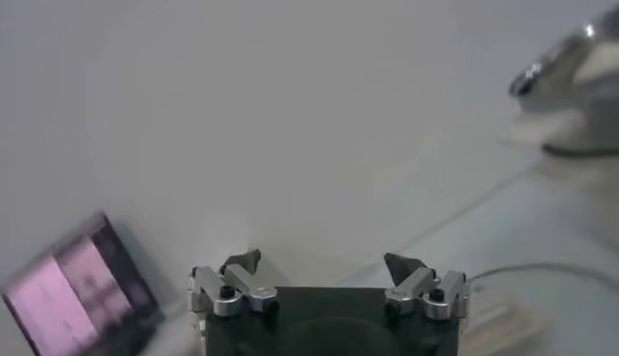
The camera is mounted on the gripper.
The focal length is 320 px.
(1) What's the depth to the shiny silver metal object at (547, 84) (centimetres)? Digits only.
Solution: 40.3
